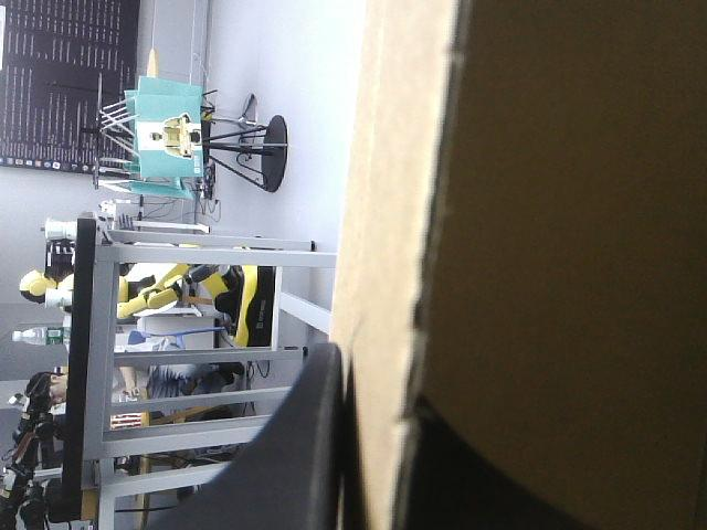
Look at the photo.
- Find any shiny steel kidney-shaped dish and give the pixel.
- No shiny steel kidney-shaped dish in view, so I can't say.
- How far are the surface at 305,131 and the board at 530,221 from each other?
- 3.11 meters
